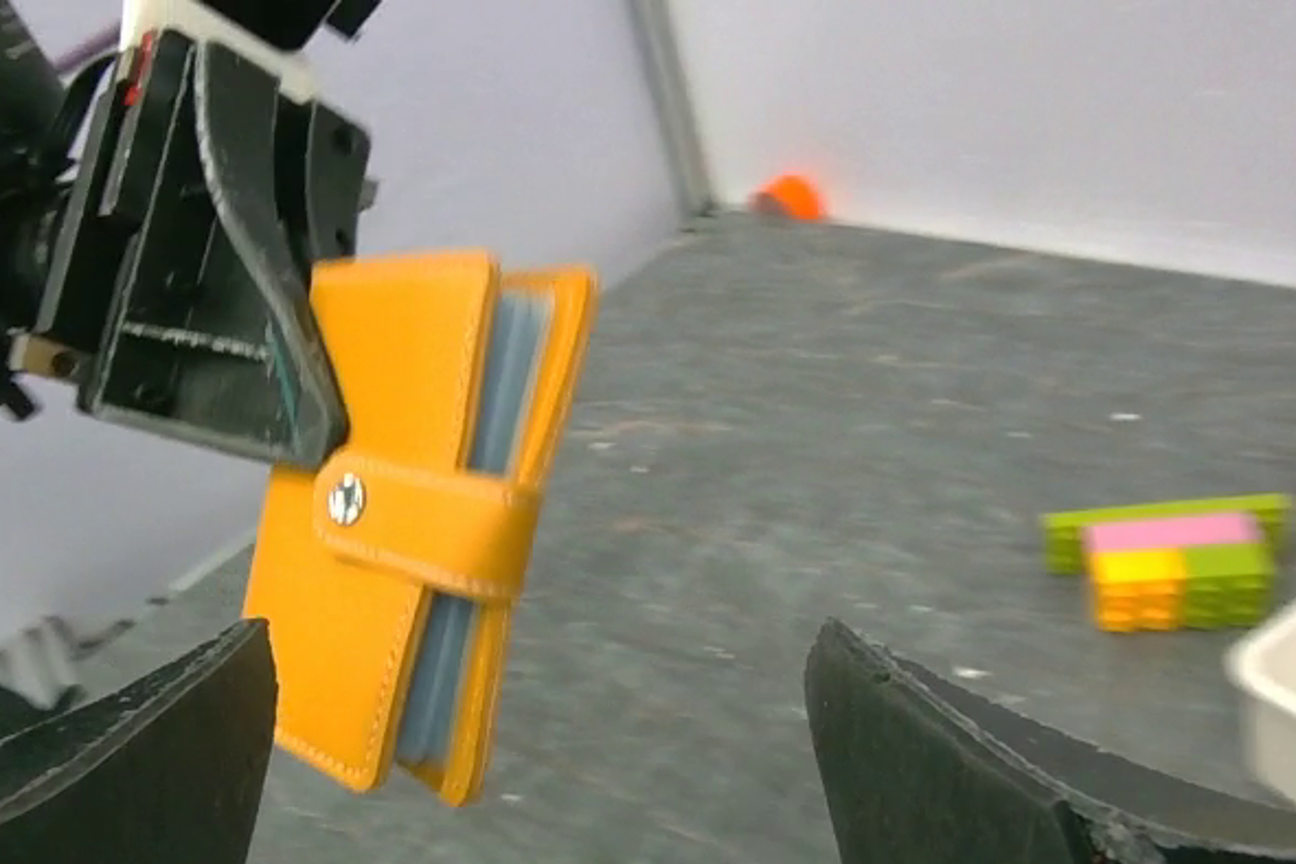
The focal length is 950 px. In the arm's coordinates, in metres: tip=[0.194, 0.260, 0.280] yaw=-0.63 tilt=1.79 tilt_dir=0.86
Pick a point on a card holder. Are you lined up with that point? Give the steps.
Card holder: at (395, 531)
Where the gripper would land if it went straight down: below the image
Gap right in the image ≈ -0.028 m
Gap up in the image ≈ 0.034 m
Image right, in the arm's axes = (cos(yaw), sin(yaw)) = (cos(-0.63), sin(-0.63)) = (0.808, -0.589)
Image up, in the arm's axes = (-sin(yaw), cos(yaw)) = (0.589, 0.808)
Move = gap right × image right + gap up × image up = -0.028 × (0.808, -0.589) + 0.034 × (0.589, 0.808) = (-0.003, 0.044) m
New position = tip + move = (0.194, 0.260) + (-0.003, 0.044) = (0.191, 0.304) m
Length of the move = √((-0.003)² + 0.044²) = 0.044 m
Lined up (within 0.02 m)? 0.044 ≥ 0.02, so no
